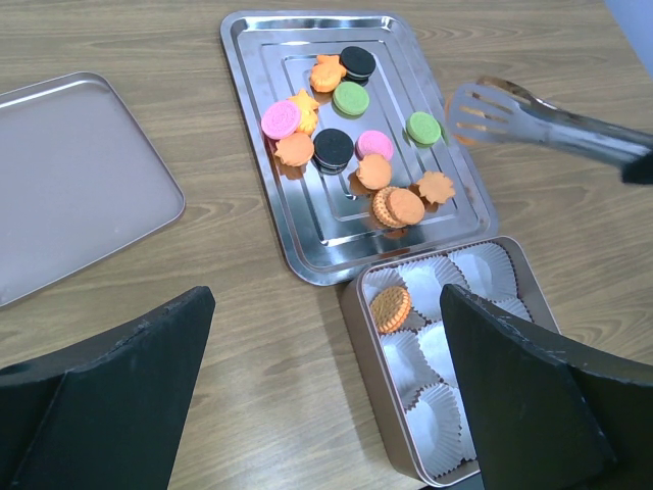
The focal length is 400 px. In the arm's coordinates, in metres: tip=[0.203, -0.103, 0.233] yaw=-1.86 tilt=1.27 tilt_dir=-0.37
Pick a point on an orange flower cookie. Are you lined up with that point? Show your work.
Orange flower cookie: pixel (436, 186)
Going straight down, the gripper lands at: (264, 360)
Gap right in the picture ≈ 0.184 m
Gap up in the picture ≈ 0.196 m
Picture right, in the arm's axes = (cos(yaw), sin(yaw)) = (cos(-1.86), sin(-1.86)) = (-0.285, -0.958)
Picture up, in the arm's axes = (-sin(yaw), cos(yaw)) = (0.958, -0.285)
Move = gap right · picture right + gap up · picture up = 0.184 · (-0.285, -0.958) + 0.196 · (0.958, -0.285) = (0.135, -0.232) m
Target = tip + move = (0.203, -0.103) + (0.135, -0.232) = (0.338, -0.335) m
Length of the move = √(0.135² + (-0.232)²) = 0.268 m
Lined up (within 0.02 m)? 0.268 ≥ 0.02, so no
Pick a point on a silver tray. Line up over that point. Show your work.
Silver tray: pixel (330, 237)
Going straight down, the gripper lands at: (264, 360)
Gap right in the picture ≈ 0.061 m
Gap up in the picture ≈ 0.125 m
Picture right, in the arm's axes = (cos(yaw), sin(yaw)) = (cos(-1.86), sin(-1.86)) = (-0.285, -0.958)
Picture up, in the arm's axes = (-sin(yaw), cos(yaw)) = (0.958, -0.285)
Move = gap right · picture right + gap up · picture up = 0.061 · (-0.285, -0.958) + 0.125 · (0.958, -0.285) = (0.102, -0.094) m
Target = tip + move = (0.203, -0.103) + (0.102, -0.094) = (0.305, -0.197) m
Length of the move = √(0.102² + (-0.094)²) = 0.139 m
Lined up before moving (within 0.02 m)? 0.139 ≥ 0.02, so no
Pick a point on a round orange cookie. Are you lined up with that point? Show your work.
Round orange cookie: pixel (374, 168)
Going straight down, the gripper lands at: (264, 360)
Gap right in the picture ≈ 0.108 m
Gap up in the picture ≈ 0.203 m
Picture right, in the arm's axes = (cos(yaw), sin(yaw)) = (cos(-1.86), sin(-1.86)) = (-0.285, -0.958)
Picture up, in the arm's axes = (-sin(yaw), cos(yaw)) = (0.958, -0.285)
Move = gap right · picture right + gap up · picture up = 0.108 · (-0.285, -0.958) + 0.203 · (0.958, -0.285) = (0.164, -0.161) m
Target = tip + move = (0.203, -0.103) + (0.164, -0.161) = (0.367, -0.264) m
Length of the move = √(0.164² + (-0.161)²) = 0.230 m
Lined up (within 0.02 m)? 0.230 ≥ 0.02, so no
